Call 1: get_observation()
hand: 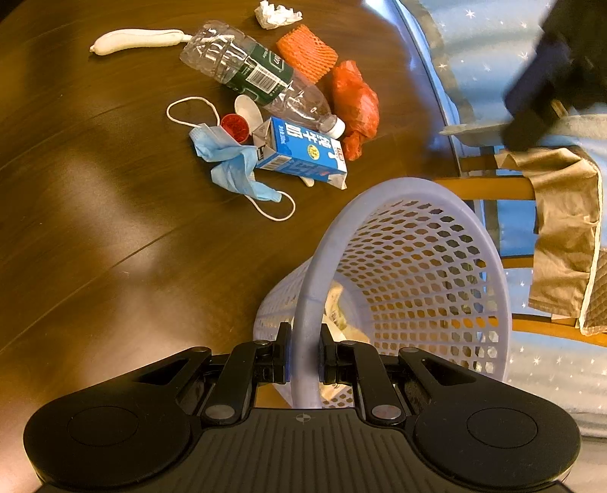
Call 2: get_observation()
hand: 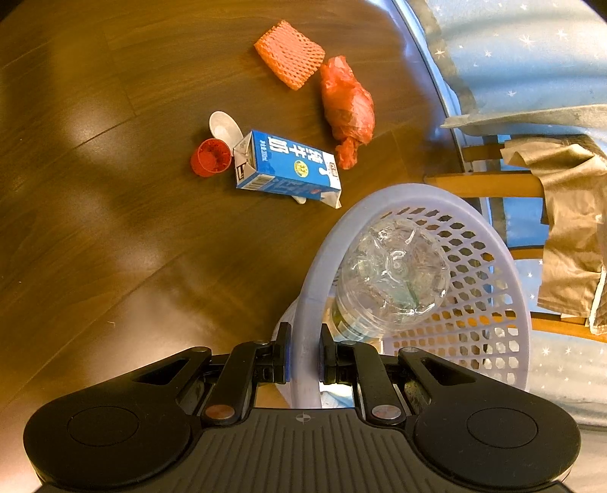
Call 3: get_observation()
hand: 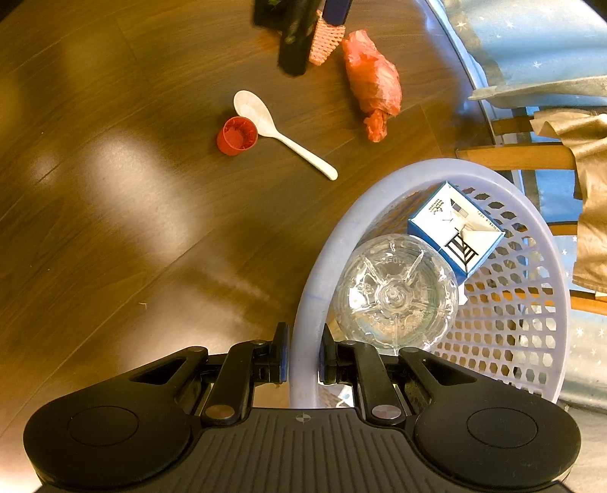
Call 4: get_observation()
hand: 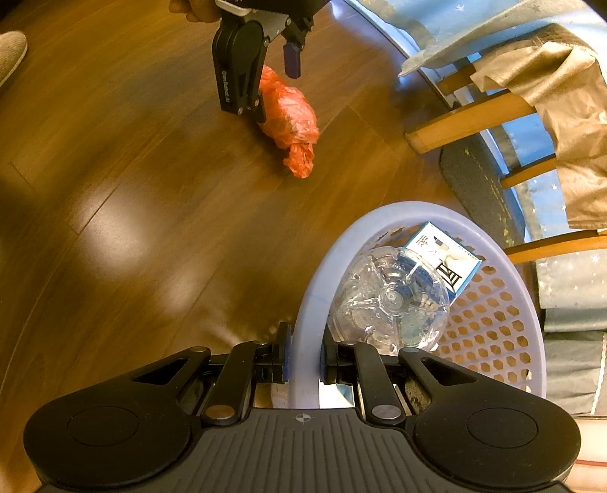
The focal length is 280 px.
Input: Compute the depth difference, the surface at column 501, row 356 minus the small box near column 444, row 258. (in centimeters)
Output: about 4.5 centimeters
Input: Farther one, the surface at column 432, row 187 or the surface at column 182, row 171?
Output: the surface at column 432, row 187
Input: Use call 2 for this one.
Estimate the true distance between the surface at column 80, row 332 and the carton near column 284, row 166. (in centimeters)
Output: about 24.6 centimeters
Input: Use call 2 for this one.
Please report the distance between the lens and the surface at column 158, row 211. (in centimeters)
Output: about 23.2 centimeters
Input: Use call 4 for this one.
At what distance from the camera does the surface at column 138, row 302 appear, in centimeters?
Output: about 24.2 centimeters
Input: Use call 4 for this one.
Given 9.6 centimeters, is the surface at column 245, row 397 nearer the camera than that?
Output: yes
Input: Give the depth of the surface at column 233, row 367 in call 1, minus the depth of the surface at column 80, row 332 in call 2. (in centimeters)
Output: -11.1 centimeters
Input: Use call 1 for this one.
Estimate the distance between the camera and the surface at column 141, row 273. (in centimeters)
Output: about 23.4 centimeters
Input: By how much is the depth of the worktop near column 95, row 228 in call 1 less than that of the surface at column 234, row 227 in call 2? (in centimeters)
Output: 8.1 centimeters
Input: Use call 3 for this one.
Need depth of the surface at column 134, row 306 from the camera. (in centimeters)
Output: about 21.9 centimeters
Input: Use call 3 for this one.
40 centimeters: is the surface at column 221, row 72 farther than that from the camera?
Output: no
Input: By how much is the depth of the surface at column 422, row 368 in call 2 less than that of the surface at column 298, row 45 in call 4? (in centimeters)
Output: 16.0 centimeters
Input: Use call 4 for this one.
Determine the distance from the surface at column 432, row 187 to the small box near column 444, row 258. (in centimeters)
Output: about 43.2 centimeters
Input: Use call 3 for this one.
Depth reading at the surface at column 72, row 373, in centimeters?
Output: about 18.4 centimeters
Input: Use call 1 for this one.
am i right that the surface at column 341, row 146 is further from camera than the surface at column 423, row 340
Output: yes
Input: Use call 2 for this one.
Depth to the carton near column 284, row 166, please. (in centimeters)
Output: about 26.0 centimeters
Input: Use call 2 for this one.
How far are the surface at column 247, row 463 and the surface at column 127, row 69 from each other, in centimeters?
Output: about 31.7 centimeters
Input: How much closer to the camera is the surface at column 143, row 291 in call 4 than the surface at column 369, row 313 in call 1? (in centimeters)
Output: 8.4 centimeters
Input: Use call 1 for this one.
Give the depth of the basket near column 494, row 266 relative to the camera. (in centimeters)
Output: about 20.5 centimeters
